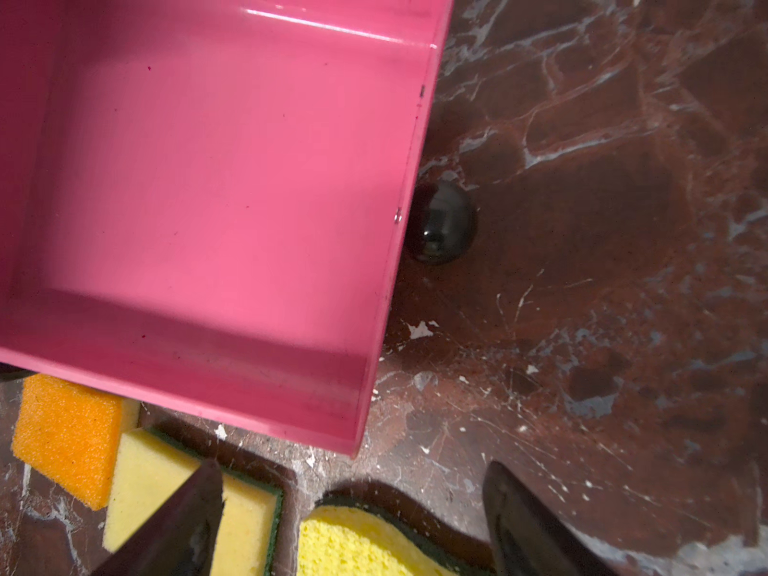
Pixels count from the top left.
**Question:** Suppose a laser rangefinder on the camera measures both. Which reflection returns sooner, the orange sponge near (68, 438) or the round black knob near (440, 222)? Return JSON.
**Answer:** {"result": "the round black knob"}

**Question:** If this image were shown on a transparent display and viewed from its front, is the wavy yellow sponge near (363, 548) to the left or right of the orange sponge near (68, 438)? Return JSON.
**Answer:** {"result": "right"}

**Question:** With one ping from a sonar on the camera, would it pick up the echo off the orange sponge near (68, 438) before the one off the wavy yellow sponge near (363, 548)? Return JSON.
**Answer:** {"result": "no"}

**Question:** If the image centre were the origin and the x-axis pointed right, would the orange sponge near (68, 438)'s x value be positive or negative? Return JSON.
**Answer:** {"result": "negative"}

**Question:** If the frame stays fixed, which way must the picture move to put the pink drawer near (177, 198) in the centre, right or left? Return JSON.
**Answer:** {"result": "right"}

**Question:** Were the photo reflected across its horizontal midline, where would the pink drawer near (177, 198) end up, left or right? Return JSON.
**Answer:** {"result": "left"}

